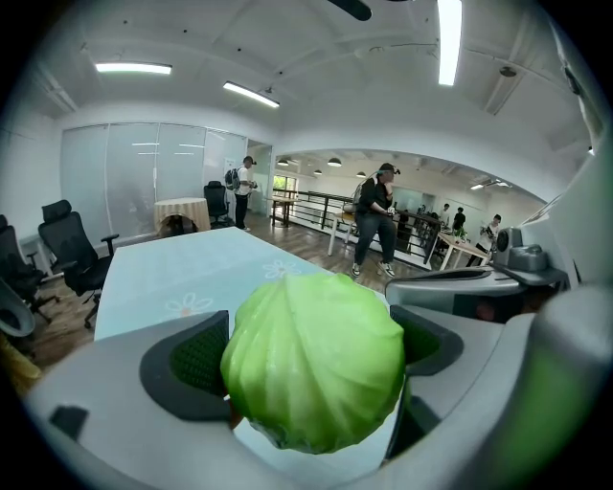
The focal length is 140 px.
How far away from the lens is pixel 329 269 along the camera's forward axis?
206.2cm

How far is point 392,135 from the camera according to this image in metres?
2.125

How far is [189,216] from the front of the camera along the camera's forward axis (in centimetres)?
193.4

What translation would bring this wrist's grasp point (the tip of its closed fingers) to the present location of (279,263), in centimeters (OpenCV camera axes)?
(-13.0, 3.9, 52.0)

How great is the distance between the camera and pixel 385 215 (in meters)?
1.757

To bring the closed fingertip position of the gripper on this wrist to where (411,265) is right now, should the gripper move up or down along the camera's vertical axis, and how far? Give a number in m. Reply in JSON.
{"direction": "down", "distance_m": 0.410}

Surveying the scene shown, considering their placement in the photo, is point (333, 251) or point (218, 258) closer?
point (218, 258)

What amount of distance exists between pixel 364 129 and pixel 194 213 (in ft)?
11.632

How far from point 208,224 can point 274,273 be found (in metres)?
2.584

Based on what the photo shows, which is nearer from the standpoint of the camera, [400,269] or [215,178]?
[400,269]

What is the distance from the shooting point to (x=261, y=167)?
389.1cm

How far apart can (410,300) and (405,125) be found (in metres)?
3.352

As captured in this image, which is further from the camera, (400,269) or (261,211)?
(261,211)

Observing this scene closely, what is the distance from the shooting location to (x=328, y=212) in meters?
3.692

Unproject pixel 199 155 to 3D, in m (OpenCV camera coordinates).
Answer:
(-2.209, -1.808, 2.312)

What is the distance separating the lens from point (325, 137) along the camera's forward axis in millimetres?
2891

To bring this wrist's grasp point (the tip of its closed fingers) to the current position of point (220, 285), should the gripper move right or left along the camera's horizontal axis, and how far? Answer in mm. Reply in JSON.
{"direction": "left", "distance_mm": 296}

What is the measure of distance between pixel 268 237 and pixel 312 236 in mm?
994

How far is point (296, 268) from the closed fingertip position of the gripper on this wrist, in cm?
50.8

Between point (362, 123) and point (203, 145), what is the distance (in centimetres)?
330.7

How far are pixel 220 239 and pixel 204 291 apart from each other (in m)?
0.454

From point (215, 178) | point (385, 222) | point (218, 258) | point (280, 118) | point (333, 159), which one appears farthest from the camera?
point (333, 159)

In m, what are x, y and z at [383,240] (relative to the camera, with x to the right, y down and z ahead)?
(1.013, -0.028, 1.777)

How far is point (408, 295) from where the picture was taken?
9.9 centimetres

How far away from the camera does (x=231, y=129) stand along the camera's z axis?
2573 millimetres

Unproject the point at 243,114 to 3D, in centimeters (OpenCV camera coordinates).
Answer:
(-148.8, -304.6, 258.3)

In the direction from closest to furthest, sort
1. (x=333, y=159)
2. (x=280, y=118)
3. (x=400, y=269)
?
(x=400, y=269)
(x=280, y=118)
(x=333, y=159)
